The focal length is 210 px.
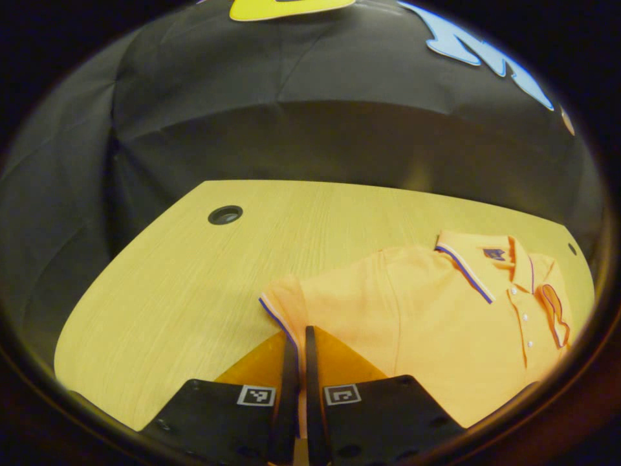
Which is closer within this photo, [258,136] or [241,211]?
[241,211]

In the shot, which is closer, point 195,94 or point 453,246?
point 453,246

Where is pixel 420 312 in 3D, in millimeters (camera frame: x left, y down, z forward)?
(-100, 80, 155)

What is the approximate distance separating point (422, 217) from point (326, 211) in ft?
0.481

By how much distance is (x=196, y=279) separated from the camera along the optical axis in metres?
0.182

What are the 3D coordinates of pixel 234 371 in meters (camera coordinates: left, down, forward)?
(0.036, 0.077, 0.074)

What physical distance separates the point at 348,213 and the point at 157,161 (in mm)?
523

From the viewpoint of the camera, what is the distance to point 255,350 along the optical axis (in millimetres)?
99

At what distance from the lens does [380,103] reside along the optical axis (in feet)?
0.972

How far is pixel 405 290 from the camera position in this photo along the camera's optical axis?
17.6cm

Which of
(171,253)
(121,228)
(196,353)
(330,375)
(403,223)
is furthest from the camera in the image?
(121,228)

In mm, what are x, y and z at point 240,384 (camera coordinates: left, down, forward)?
(30, 76, 64)

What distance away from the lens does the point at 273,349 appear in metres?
0.101

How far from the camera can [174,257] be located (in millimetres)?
206

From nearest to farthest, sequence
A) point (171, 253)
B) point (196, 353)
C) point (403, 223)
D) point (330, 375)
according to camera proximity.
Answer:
point (330, 375)
point (196, 353)
point (171, 253)
point (403, 223)

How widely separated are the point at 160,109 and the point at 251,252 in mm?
469

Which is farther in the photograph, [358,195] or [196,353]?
[358,195]

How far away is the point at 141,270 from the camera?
18.3cm

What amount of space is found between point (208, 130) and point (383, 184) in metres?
0.410

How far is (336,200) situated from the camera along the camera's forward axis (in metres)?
0.311

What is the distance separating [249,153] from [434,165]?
399 millimetres

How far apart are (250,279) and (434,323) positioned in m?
0.179

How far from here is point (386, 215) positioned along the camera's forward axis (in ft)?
0.922
